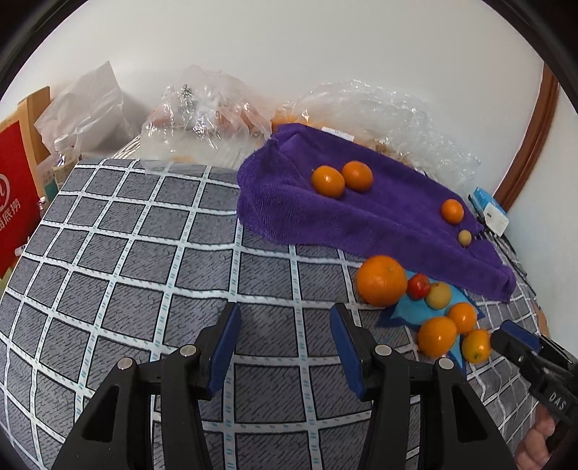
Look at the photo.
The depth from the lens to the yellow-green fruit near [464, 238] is 242 mm.
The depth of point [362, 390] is 62 mm.
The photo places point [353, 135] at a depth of 338 mm.
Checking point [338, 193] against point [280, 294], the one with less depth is point [280, 294].
